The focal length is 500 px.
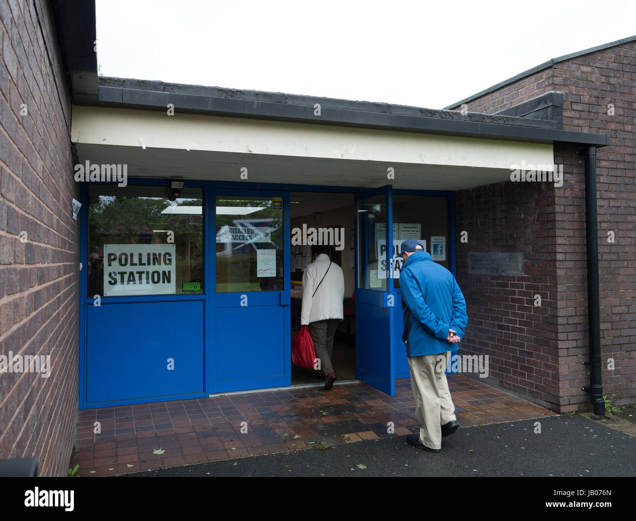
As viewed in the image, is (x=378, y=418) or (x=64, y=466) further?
(x=378, y=418)

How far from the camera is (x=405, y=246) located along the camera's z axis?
443cm

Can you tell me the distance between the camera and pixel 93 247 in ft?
17.3

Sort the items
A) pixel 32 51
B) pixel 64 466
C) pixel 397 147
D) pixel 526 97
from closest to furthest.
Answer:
pixel 32 51, pixel 64 466, pixel 397 147, pixel 526 97

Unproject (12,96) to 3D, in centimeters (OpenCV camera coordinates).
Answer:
(-87, -47, 142)

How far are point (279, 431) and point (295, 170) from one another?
2532 millimetres

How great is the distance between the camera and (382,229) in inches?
234

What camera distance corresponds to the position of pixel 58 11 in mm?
2365

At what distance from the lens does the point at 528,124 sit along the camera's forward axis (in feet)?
16.3

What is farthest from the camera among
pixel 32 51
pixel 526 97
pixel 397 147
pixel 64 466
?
pixel 526 97

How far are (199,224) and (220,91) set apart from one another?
2083 mm

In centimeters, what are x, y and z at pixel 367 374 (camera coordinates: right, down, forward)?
(62, 142, 623)

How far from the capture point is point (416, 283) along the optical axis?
4.18m

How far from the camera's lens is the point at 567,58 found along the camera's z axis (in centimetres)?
525

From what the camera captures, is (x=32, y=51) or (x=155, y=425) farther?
(x=155, y=425)

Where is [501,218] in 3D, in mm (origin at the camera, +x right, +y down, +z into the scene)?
(2166, -492, 5891)

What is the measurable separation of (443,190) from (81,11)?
516cm

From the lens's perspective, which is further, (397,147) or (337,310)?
(337,310)

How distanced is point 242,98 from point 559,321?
12.4ft

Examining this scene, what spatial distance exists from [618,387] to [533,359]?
928 mm

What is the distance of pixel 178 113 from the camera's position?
3.89 meters

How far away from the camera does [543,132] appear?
492cm

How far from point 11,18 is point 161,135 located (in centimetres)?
255
